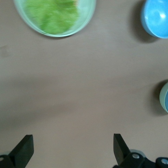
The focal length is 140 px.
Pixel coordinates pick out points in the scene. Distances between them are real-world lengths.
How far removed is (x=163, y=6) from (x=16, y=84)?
494 mm

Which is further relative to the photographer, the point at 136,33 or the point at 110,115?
the point at 110,115

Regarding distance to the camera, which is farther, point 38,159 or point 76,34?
point 38,159

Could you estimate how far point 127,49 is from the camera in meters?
0.435

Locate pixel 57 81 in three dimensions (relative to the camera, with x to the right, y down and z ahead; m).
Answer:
(-0.082, -0.007, 0.414)

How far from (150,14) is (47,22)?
0.306 metres

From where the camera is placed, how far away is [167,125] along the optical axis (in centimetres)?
52.9

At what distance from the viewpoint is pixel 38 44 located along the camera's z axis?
383mm

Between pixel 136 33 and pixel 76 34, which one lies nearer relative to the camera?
pixel 76 34

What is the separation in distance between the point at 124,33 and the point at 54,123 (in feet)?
1.196

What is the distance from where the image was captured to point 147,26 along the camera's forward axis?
38.1 cm

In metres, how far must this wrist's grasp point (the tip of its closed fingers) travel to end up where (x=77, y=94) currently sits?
0.273

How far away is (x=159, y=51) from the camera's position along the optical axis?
45.7cm

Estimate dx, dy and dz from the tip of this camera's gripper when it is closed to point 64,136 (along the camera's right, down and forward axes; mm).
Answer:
(-54, 114, 292)

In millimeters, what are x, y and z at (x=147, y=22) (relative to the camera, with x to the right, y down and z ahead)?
(176, -171, 377)

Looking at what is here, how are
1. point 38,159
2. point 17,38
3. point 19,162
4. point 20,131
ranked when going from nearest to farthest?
point 19,162 < point 17,38 < point 20,131 < point 38,159

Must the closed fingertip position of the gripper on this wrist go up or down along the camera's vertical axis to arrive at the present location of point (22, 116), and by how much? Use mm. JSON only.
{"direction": "down", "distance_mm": 37}

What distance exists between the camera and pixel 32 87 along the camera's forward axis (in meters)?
0.404

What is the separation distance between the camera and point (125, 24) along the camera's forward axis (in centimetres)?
41.8

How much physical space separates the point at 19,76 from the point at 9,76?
2.8 centimetres

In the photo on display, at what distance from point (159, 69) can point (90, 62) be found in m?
0.245

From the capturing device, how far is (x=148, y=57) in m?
0.455

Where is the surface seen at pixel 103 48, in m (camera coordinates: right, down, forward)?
(0.061, -0.111, 0.420)

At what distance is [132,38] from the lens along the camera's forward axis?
431 mm

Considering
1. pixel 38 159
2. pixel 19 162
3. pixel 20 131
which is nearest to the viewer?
pixel 19 162

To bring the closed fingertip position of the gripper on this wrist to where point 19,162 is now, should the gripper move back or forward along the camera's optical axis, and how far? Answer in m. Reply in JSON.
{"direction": "back", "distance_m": 0.047}

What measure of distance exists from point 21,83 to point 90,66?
8.44 inches
